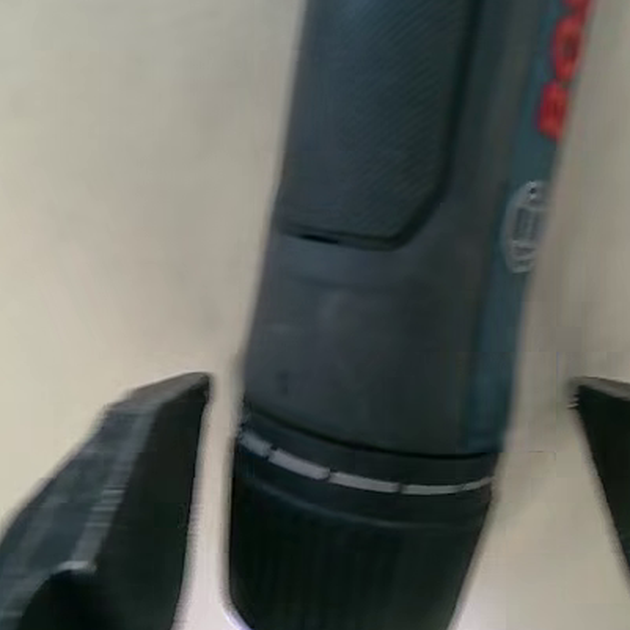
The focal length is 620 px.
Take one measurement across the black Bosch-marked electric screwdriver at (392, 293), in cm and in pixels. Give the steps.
Physical span ≈ 3.7 cm
Opposite edges: (265, 270), (520, 317)
Span in the image = sqrt((520 - 265)^2 + (317 - 270)^2) = 259 px
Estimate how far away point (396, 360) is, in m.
0.080
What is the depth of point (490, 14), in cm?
7.4
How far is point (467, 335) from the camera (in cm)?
8.1
